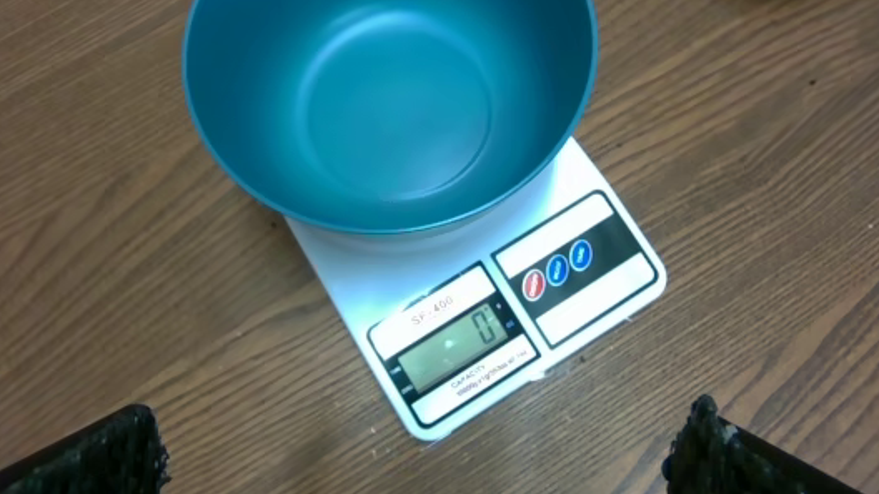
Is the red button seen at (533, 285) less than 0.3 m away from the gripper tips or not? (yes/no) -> Yes
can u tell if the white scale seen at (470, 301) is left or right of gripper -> Right
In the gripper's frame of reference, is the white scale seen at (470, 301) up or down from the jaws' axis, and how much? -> Down by 0.07 m
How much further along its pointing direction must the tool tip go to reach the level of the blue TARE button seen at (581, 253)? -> ~0.17 m
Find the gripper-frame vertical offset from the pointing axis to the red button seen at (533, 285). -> Down by 0.06 m
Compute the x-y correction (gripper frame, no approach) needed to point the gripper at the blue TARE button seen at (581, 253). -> Right by 0.08 m; down by 0.05 m
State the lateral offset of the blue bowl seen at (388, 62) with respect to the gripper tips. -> Left by 0.02 m
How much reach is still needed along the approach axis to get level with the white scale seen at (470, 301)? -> ~0.16 m
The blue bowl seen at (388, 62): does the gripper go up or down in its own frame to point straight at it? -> Up
